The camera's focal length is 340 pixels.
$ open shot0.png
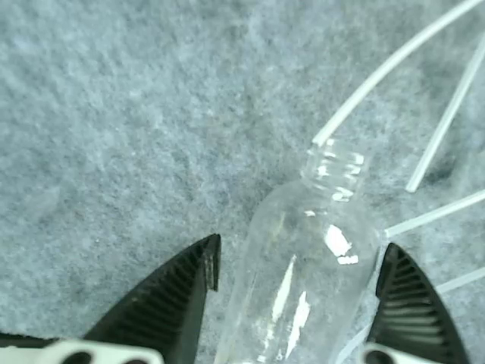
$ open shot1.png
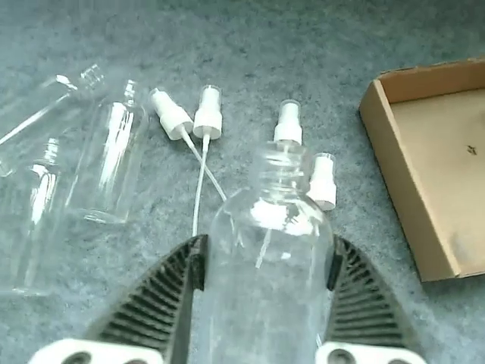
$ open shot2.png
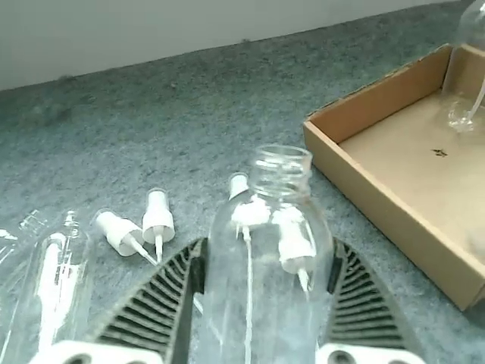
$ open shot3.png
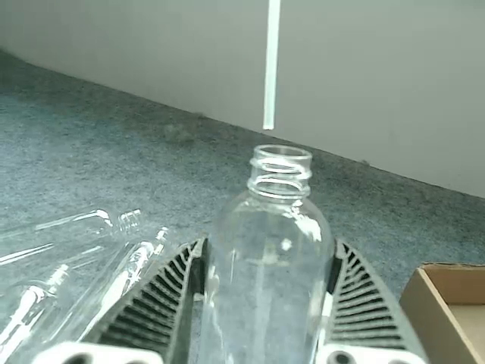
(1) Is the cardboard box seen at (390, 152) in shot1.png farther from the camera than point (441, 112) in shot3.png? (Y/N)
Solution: N
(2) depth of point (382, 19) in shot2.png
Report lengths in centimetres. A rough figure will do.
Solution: 40 centimeters
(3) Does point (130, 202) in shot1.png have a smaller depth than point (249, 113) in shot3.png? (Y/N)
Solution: Y
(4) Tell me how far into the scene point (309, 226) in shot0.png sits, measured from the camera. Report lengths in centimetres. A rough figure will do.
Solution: 13 centimeters
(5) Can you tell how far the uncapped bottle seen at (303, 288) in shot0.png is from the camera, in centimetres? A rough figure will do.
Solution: 13 centimeters
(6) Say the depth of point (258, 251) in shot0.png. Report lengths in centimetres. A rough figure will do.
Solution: 13 centimeters
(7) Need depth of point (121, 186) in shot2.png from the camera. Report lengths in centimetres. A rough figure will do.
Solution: 31 centimeters
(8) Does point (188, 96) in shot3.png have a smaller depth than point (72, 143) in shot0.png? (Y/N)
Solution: N
